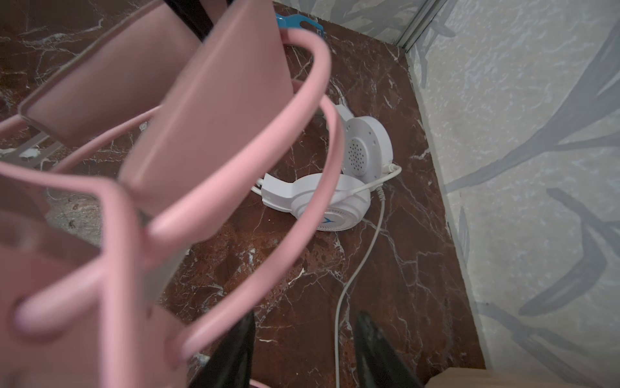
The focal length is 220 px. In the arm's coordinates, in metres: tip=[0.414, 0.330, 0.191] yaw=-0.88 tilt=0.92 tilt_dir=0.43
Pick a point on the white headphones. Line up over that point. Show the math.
White headphones: pixel (369, 168)
Going straight down, the gripper lands at: (250, 306)
Gap right in the picture ≈ 0.135 m
Gap up in the picture ≈ 0.154 m
Picture right, in the arm's axes = (cos(yaw), sin(yaw)) = (cos(-0.88), sin(-0.88)) = (0.637, -0.771)
Picture up, in the arm's axes = (-sin(yaw), cos(yaw)) = (0.771, 0.637)
Move = gap right × picture right + gap up × picture up = 0.135 × (0.637, -0.771) + 0.154 × (0.771, 0.637) = (0.205, -0.006) m
Target = tip + move = (0.414, 0.330) + (0.205, -0.006) = (0.619, 0.324) m
Length of the move = √(0.205² + (-0.006)²) = 0.205 m
Already lined up (within 0.02 m)? 0.205 ≥ 0.02, so no
